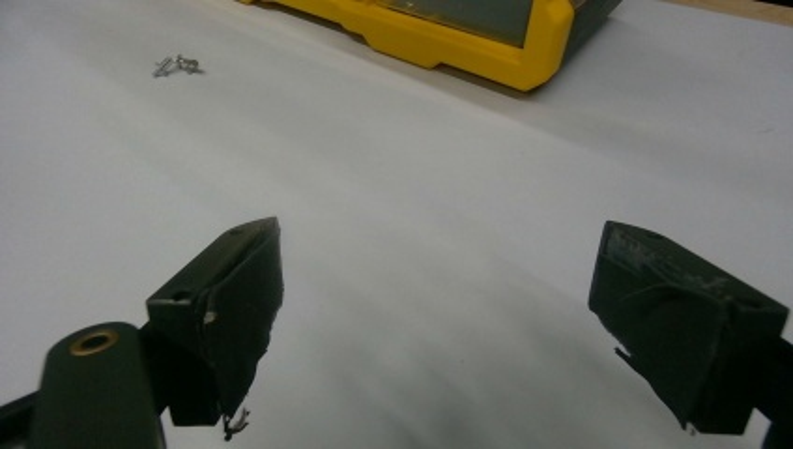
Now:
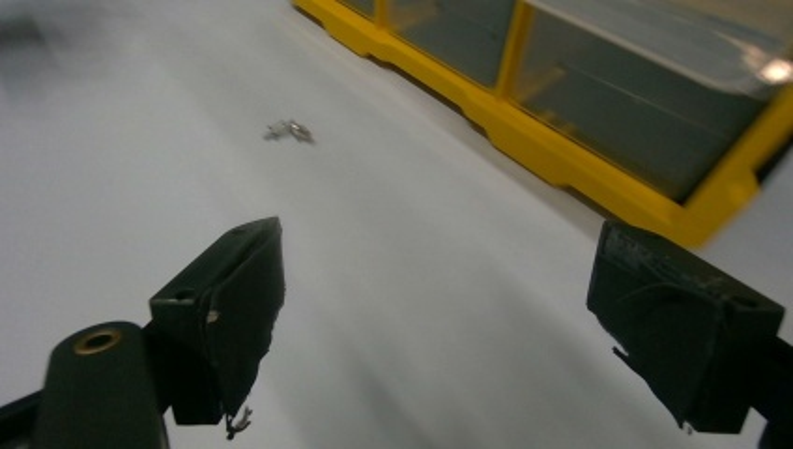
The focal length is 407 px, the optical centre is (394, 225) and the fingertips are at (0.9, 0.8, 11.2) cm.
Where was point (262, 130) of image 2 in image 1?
[151, 68]
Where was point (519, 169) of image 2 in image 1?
[399, 63]
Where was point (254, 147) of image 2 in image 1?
[148, 89]
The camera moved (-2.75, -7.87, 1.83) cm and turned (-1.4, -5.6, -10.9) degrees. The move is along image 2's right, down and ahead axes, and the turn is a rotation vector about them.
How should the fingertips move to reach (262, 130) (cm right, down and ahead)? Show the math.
Match in image 1: (151, 68)
Lens distortion: small
With the camera's turn undone = (151, 68) rotated by (1.4, 5.6, 10.9) degrees = (233, 26)
Parallax in y = 26 - 130 = -104 px
Pixels from centre = 26 - 225 = -199 px
Depth = (focal length · move down - pixels from centre · move ahead) / parallax = (407 · (-7.87) - (-199) · 1.83) / (-104) = (-3203.09 - (-364.17)) / (-104) = -2838.92 / (-104) = 27.3 cm
Right of the camera = (x - centre x) · depth / focal length = (262 - 394) · 27.3 / 407 = -8.9 cm
Down from the camera = (y - centre y) · depth / focal length = (130 - 225) · 27.3 / 407 = -6.4 cm
From the fingertips = (right, down, depth) - fingertips = (-8.9, -6.4, 27.3) - (0.9, 0.8, 11.2) = (-9.8, -7.2, 16.1) cm
Would closing now pinch that exact spot? no
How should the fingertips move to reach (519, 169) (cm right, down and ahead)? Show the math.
Match in image 1: (399, 63)
Lens distortion: small
With the camera's turn undone = (399, 63) rotated by (1.4, 5.6, 10.9) degrees = (471, 58)
Parallax in y = 58 - 169 = -111 px
Pixels from centre = 58 - 225 = -167 px
Depth = (focal length · move down - pixels from centre · move ahead) / parallax = (407 · (-7.87) - (-167) · 1.83) / (-111) = (-3203.09 - (-305.61)) / (-111) = -2897.48 / (-111) = 26.1 cm
Right of the camera = (x - centre x) · depth / focal length = (519 - 394) · 26.1 / 407 = 8.0 cm
Down from the camera = (y - centre y) · depth / focal length = (169 - 225) · 26.1 / 407 = -3.6 cm
From the fingertips = (right, down, depth) - fingertips = (8.0, -3.6, 26.1) - (0.9, 0.8, 11.2) = (7.1, -4.4, 14.9) cm
Would closing now pinch that exact spot? no
